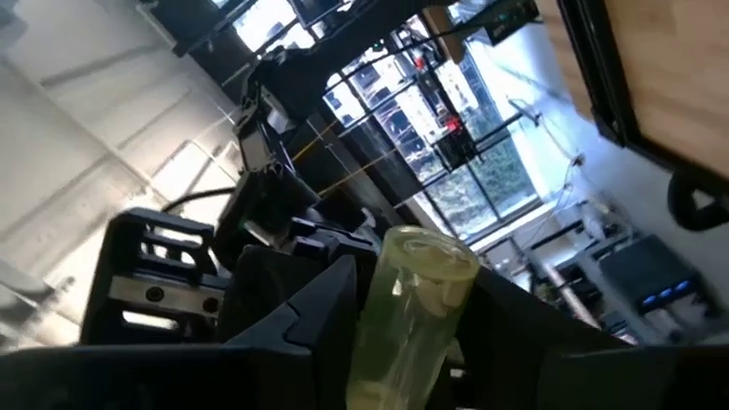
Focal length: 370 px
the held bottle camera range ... 83 millimetres
